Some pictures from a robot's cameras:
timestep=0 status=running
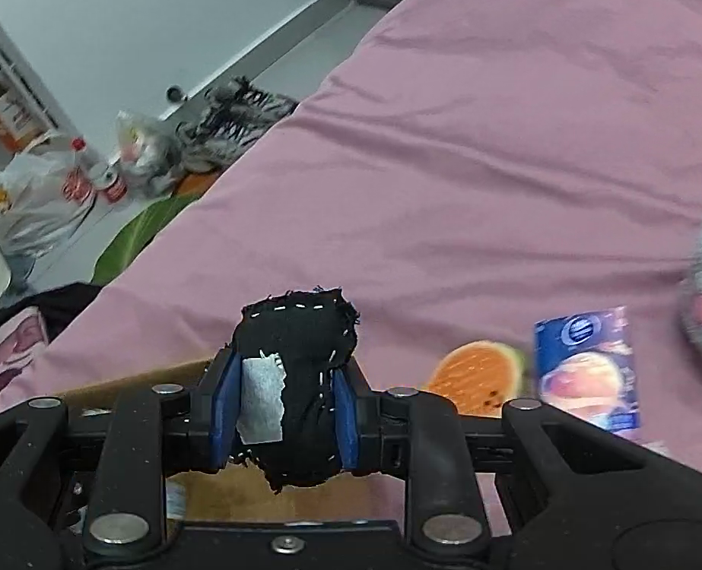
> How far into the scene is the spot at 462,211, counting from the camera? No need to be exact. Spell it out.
Thirty-seven centimetres.
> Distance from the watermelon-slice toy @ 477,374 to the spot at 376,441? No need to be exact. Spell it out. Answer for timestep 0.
Nineteen centimetres.
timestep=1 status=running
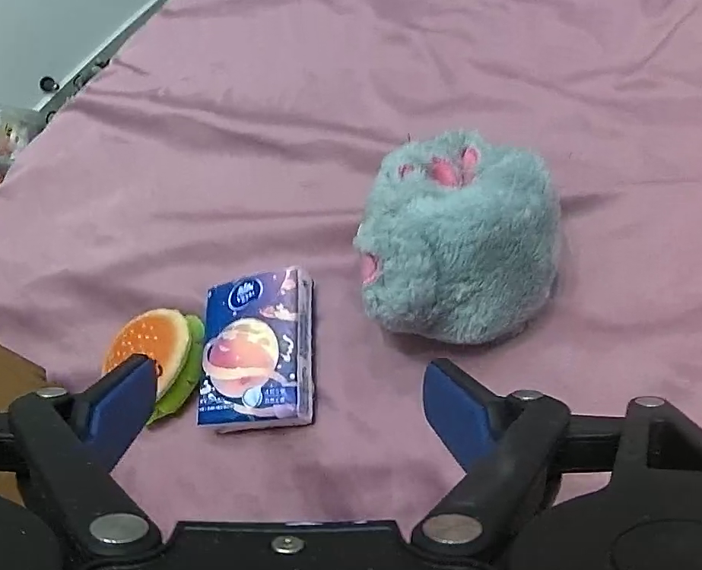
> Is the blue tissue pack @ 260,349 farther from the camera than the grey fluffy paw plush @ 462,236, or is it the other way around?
The blue tissue pack.
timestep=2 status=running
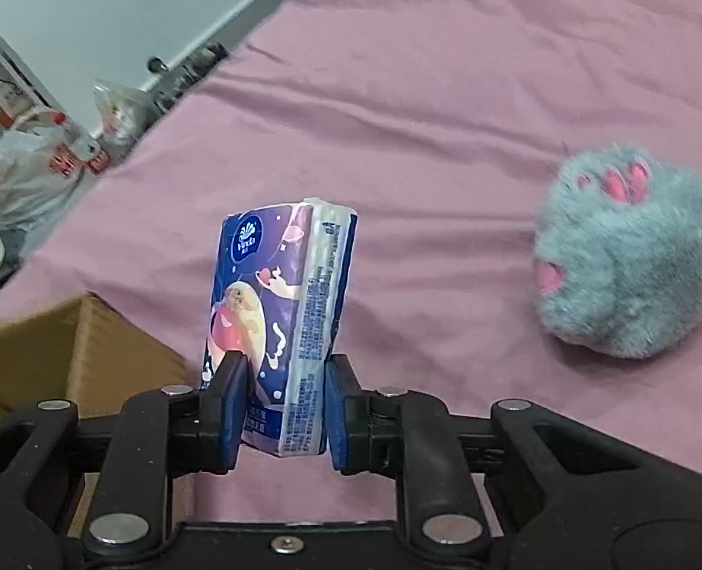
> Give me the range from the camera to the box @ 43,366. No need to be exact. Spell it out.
Twenty-nine centimetres.
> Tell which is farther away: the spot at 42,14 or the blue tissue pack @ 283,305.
The spot at 42,14.
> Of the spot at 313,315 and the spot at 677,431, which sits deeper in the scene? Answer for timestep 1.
The spot at 313,315.
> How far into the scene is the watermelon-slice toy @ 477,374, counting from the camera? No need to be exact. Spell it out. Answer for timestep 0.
Twenty-eight centimetres.
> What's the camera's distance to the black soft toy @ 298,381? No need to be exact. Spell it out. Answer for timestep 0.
Thirteen centimetres.
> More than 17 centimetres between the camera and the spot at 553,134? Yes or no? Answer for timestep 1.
Yes.
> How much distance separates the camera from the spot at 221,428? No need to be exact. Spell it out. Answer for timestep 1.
Twenty-four centimetres.
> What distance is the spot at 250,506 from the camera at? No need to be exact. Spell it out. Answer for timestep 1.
Twenty-three centimetres.
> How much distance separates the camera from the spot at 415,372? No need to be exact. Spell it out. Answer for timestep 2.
Twenty-six centimetres.
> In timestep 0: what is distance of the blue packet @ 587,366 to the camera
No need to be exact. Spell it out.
Twenty-six centimetres.
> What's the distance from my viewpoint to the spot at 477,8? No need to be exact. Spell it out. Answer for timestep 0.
Fifty-one centimetres.
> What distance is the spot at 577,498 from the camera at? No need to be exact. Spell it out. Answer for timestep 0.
Seven centimetres.
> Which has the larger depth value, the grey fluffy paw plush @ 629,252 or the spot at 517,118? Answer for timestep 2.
The spot at 517,118.
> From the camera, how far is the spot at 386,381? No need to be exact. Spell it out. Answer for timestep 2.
Twenty-seven centimetres.
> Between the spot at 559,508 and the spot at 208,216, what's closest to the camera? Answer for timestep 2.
The spot at 559,508.
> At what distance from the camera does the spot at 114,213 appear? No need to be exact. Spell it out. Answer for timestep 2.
Forty-three centimetres.
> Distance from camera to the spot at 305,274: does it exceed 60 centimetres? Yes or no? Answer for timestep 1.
No.
